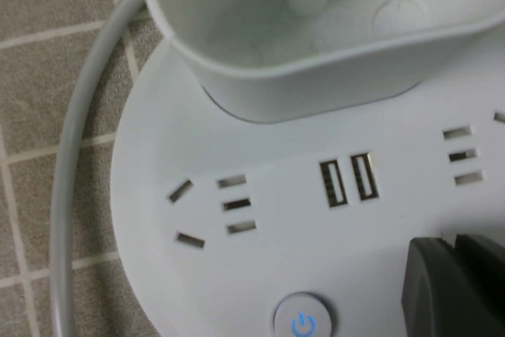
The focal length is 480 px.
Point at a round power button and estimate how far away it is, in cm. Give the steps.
Position in the image: (302, 320)
Edge pixels: (275, 314), (329, 314)
Size in the image = 329 - 275 = 54 px
True size ~ 1.4 cm
Depth = focal length * true size / size in the image = 480 * 1.4 / 54 = 12.4 cm
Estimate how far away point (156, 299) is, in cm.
13.1
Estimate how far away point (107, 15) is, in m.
0.166
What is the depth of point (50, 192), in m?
0.161
